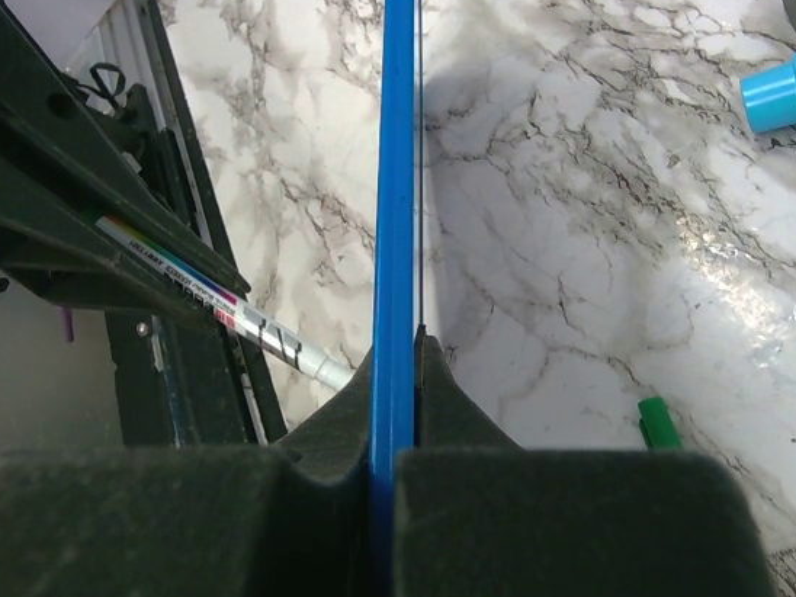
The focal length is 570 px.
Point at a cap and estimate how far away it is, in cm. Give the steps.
Pixel: (772, 99)
Opposite edges: (765, 72), (779, 128)
Span in the image = √((779 − 765)² + (128 − 72)²) = 58 px
Real span ≈ 2.4 cm
Depth = focal length × real span ÷ span in the image = 570 × 2.4 ÷ 58 = 23.6 cm
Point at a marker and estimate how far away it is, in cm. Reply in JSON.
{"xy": [233, 313], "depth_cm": 19.3}
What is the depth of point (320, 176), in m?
0.41
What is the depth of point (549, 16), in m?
0.34
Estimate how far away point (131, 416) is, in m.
0.45
